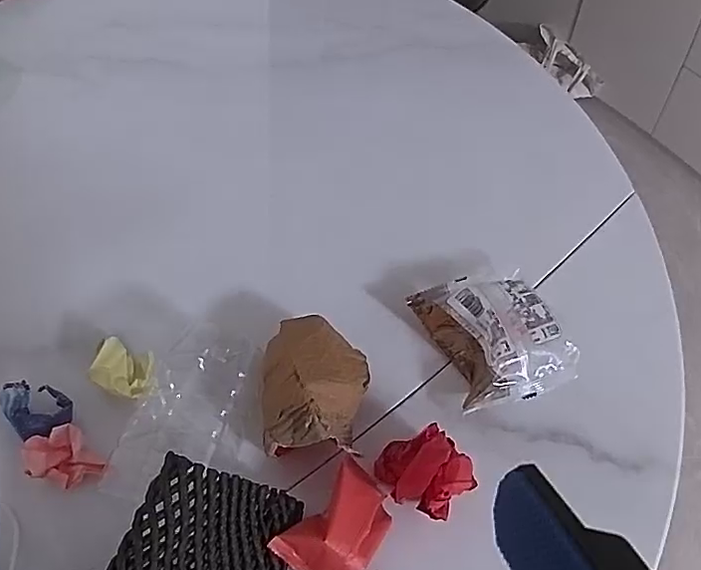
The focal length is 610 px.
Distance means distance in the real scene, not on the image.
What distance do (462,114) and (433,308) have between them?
10.75 inches

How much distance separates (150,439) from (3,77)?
0.492m

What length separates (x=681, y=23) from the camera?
5.155ft

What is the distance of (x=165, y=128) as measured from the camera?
555 millimetres

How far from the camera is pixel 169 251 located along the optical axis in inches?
18.22

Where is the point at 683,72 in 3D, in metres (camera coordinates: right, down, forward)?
(1.087, -0.667, 1.664)

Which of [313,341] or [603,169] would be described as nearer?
[313,341]

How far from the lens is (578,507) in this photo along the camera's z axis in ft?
1.227

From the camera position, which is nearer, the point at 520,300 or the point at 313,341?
the point at 313,341

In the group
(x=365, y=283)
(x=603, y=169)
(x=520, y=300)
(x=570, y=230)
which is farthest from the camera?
(x=603, y=169)

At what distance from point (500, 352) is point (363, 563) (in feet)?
0.528

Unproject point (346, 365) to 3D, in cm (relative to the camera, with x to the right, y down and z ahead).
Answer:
(-0.2, 4.9, 37.2)

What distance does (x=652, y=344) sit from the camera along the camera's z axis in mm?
463

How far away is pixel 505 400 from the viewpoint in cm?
40.7

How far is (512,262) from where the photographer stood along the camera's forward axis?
49.6 centimetres

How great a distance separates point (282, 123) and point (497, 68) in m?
0.282

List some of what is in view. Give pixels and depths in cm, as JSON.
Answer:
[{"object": "brown paper bag", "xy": [315, 392], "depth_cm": 35.0}, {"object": "round white marble table", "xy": [155, 157], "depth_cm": 52.6}, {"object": "red paper ball", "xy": [424, 471], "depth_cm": 33.7}, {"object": "snack wrapper", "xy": [494, 342], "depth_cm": 40.0}]

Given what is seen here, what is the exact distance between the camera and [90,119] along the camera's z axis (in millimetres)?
556
